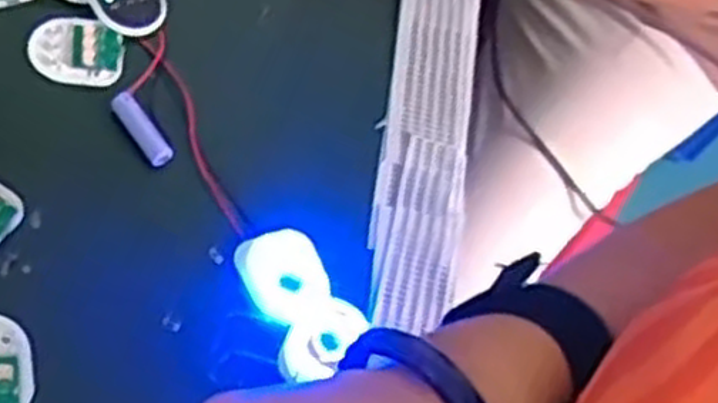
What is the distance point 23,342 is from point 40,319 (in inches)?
0.68

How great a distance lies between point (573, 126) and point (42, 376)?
1.788ft

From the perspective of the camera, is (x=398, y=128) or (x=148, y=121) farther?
(x=398, y=128)

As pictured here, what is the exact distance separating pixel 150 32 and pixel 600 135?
440 mm

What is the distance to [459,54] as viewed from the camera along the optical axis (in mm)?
727

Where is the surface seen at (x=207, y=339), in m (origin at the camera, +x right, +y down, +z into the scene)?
(-0.085, 0.078, 0.566)

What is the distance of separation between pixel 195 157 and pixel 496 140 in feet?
1.12

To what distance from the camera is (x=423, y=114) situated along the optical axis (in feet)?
2.28

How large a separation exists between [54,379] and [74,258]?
0.245 feet

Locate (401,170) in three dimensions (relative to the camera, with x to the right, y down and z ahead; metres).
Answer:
(0.026, -0.020, 0.663)

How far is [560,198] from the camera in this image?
2.975 feet

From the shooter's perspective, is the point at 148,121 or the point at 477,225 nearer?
the point at 148,121

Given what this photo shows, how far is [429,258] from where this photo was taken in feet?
2.09

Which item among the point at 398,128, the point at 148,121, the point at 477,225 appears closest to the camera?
the point at 148,121

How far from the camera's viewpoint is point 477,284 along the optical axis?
919 millimetres

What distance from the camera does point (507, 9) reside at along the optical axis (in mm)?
947

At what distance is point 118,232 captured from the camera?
1.917ft

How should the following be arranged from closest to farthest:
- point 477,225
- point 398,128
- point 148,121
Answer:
point 148,121 < point 398,128 < point 477,225

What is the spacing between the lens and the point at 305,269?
23.46 inches

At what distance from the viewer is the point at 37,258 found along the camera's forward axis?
56.1 centimetres

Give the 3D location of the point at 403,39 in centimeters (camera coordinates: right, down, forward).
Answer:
(3.1, -11.5, 73.6)

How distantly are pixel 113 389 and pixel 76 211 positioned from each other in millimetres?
112
